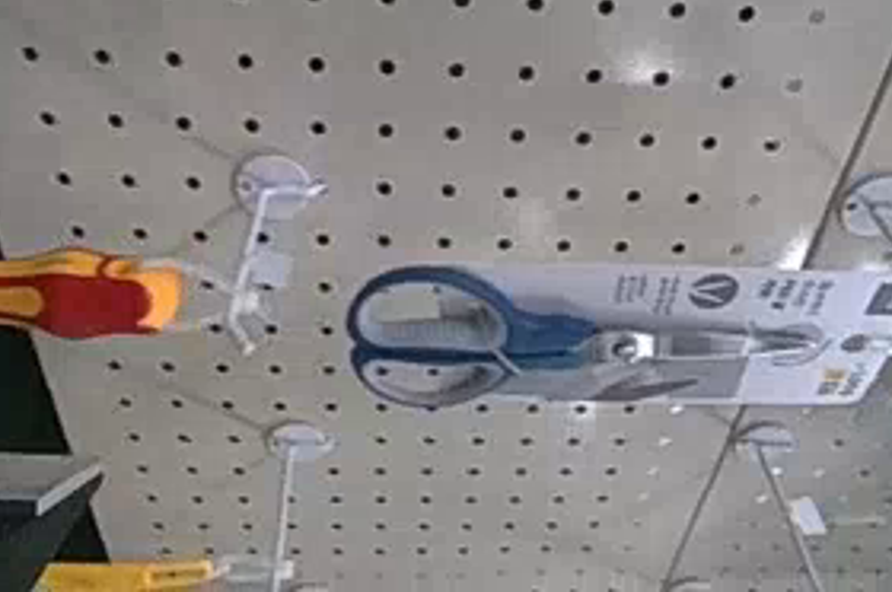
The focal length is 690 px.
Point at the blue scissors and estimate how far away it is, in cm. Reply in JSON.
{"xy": [536, 345], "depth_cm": 24.1}
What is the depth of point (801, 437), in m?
0.423
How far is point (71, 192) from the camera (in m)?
0.314
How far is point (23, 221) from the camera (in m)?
0.322
